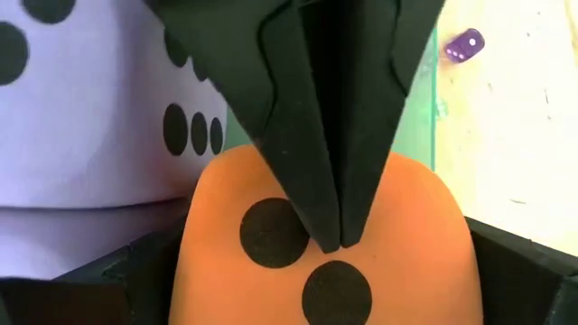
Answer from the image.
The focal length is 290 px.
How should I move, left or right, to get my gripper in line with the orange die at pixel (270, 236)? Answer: Left
